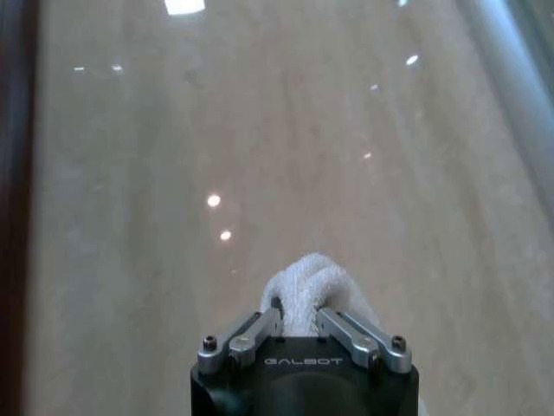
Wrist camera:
What's the depth to pixel <318, 356> in metres? Roughly is fine. Tell me briefly. Answer: Roughly 0.13 m from the viewpoint.
